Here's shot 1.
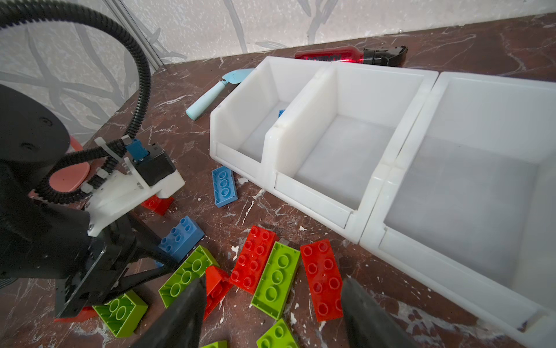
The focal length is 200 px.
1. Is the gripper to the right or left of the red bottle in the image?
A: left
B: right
A: left
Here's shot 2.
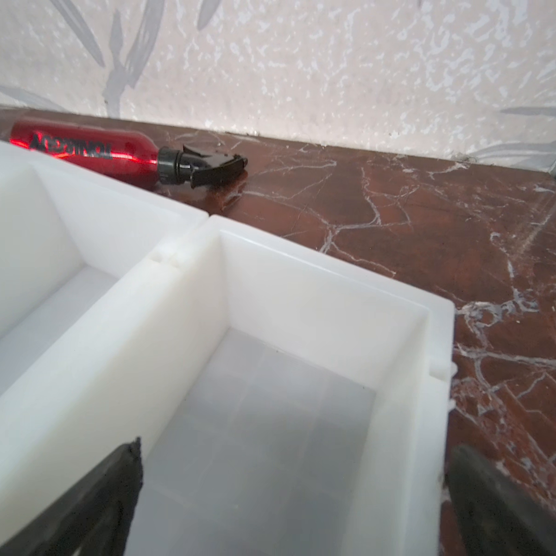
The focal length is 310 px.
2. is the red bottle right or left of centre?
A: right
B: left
B: left
